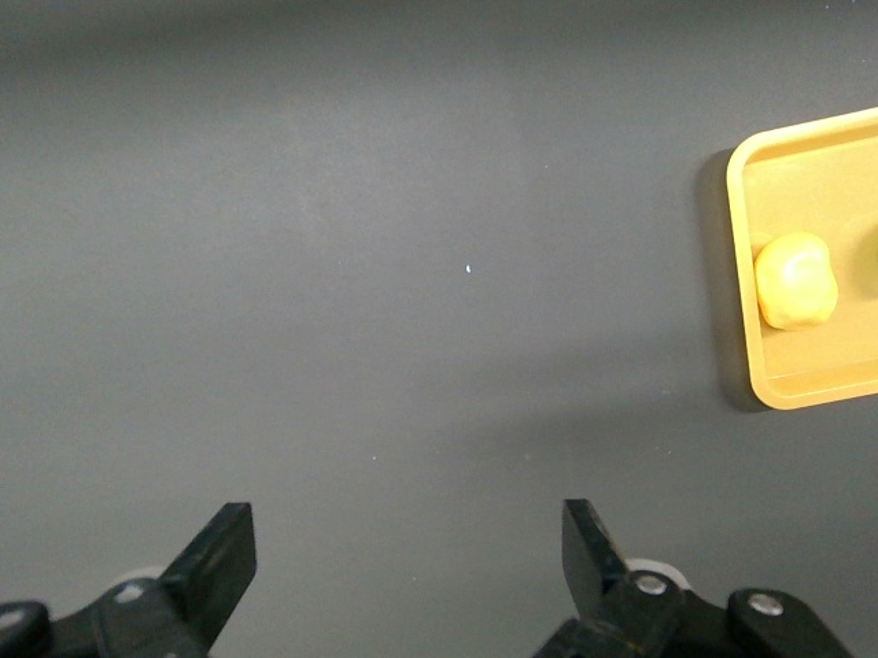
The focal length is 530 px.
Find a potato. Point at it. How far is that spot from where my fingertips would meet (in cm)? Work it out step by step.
Where the fingertips would meet: at (409, 535), depth ≈ 16.4 cm
Potato: at (796, 280), depth ≈ 46.6 cm
Forward = object depth - fingertip depth = 46.6 - 16.4 = 30.2 cm
Right of the fingertips ≈ 32.3 cm
Down from the fingertips ≈ -11.1 cm
Straight-line distance = √(forward² + right² + down²) = √(30.2² + 32.3² + (-11.1)²) = 45.6 cm
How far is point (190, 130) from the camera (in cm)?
50.7
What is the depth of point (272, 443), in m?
0.554
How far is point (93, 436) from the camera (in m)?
0.556
